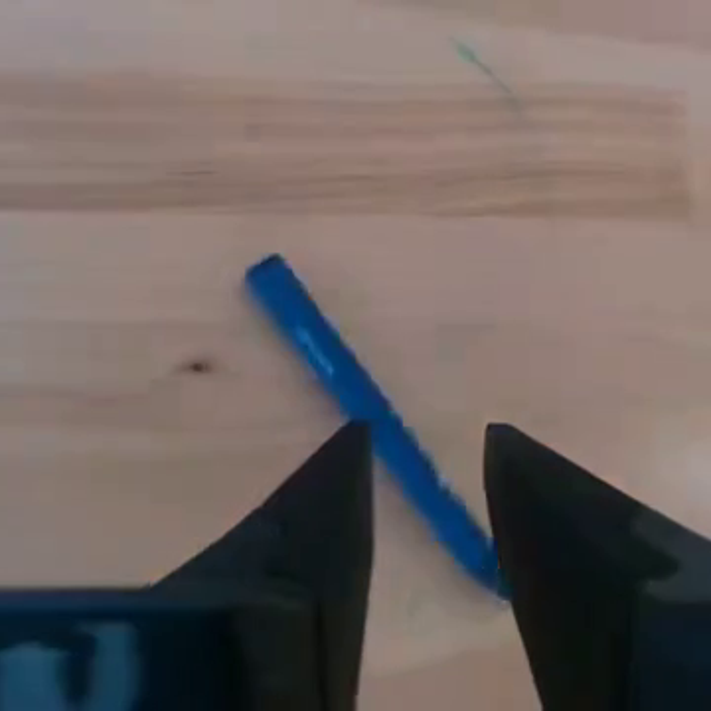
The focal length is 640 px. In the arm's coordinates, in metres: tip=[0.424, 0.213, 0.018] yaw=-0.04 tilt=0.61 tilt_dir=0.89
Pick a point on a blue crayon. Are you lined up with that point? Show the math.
Blue crayon: at (368, 403)
Going straight down, the gripper lands at: (389, 461)
Error right in the image: about -0.004 m
Error up in the image: about 0.011 m
Image right, in the arm's axes = (cos(yaw), sin(yaw)) = (cos(-0.04), sin(-0.04)) = (0.999, -0.040)
Image up, in the arm's axes = (-sin(yaw), cos(yaw)) = (0.040, 0.999)
Move = error right * image right + error up * image up = -0.004 * (0.999, -0.040) + 0.011 * (0.040, 0.999) = (-0.004, 0.011) m
Goal = tip + move = (0.424, 0.213) + (-0.004, 0.011) = (0.420, 0.224) m
Length of the move = sqrt((-0.004)^2 + 0.011^2) = 0.012 m
Lined up (within 0.02 m)? 0.012 < 0.02, so yes
